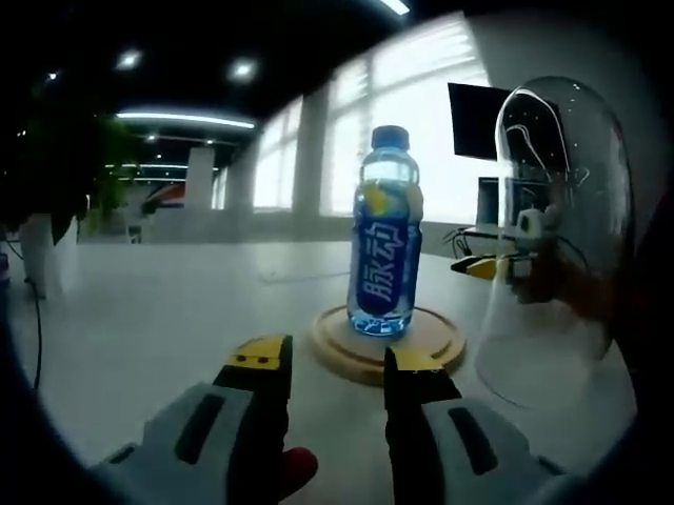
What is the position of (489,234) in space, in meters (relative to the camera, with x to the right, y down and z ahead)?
(0.532, -0.047, 0.686)

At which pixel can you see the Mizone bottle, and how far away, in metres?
(384, 238), 0.193 metres

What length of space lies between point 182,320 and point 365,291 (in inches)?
9.36

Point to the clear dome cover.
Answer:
(558, 242)

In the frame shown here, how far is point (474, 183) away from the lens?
1.140m

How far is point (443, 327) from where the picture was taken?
224 millimetres

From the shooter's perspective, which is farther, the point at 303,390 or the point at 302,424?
the point at 303,390

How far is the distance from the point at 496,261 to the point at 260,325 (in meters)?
0.319

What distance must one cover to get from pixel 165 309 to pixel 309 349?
22.8 centimetres

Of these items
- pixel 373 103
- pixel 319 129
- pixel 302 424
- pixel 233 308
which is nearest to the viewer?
pixel 302 424

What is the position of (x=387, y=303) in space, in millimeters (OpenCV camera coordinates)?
(41, 53, 200)

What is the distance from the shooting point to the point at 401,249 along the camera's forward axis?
0.194m

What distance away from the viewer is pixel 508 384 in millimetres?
127

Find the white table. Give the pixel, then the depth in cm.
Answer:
(157, 306), 24.2 cm

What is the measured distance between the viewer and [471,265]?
0.844ft

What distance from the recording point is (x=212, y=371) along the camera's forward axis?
14.5cm

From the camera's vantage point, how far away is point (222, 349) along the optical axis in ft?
0.602

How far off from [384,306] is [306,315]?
14.2cm

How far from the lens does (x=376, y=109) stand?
163.9 centimetres

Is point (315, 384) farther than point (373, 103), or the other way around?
point (373, 103)
